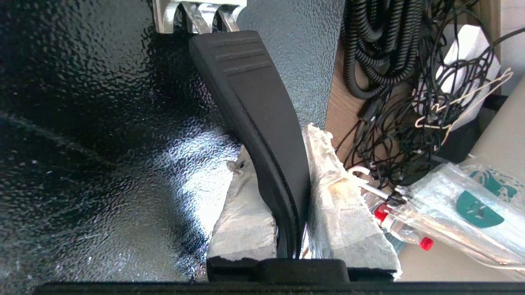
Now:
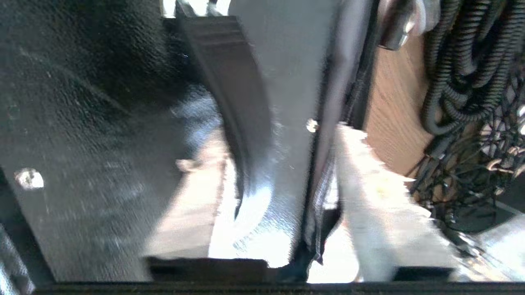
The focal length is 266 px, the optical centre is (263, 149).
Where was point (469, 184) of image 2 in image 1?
[411, 144]
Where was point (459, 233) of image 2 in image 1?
[397, 186]
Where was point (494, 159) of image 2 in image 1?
[421, 116]
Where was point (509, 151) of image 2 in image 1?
[431, 109]
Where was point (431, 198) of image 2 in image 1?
[372, 158]
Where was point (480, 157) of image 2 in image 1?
[415, 116]
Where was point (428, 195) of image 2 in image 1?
[370, 156]
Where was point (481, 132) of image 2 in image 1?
[412, 93]
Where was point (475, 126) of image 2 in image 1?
[404, 88]
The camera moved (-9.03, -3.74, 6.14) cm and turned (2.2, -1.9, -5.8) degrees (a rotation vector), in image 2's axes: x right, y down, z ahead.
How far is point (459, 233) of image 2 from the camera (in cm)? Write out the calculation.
Same point in image 1: (397, 186)
Lens distortion: small
Without the rotation = (397, 186) rotated by (-2.2, 1.9, 5.8) degrees = (404, 211)
Parallax in x = 404 - 459 = -55 px
Pixels from centre = 404 - 263 = 141 px
Depth = (focal length * move right - pixels from centre * move ahead) / parallax = (266 * (-9.03) - 141 * 6.14) / (-55) = (-2401.98 - 865.74) / (-55) = -3267.72 / (-55) = 59.4 cm
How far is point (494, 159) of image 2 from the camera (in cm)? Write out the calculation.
Same point in image 1: (421, 116)
Lens distortion: small
Without the rotation = (421, 116) rotated by (-2.2, 1.9, 5.8) degrees = (435, 143)
Parallax in x = 435 - 494 = -59 px
Pixels from centre = 435 - 263 = 172 px
Depth = (focal length * move right - pixels from centre * move ahead) / parallax = (266 * (-9.03) - 172 * 6.14) / (-59) = (-2401.98 - 1056.08) / (-59) = -3458.06 / (-59) = 58.6 cm
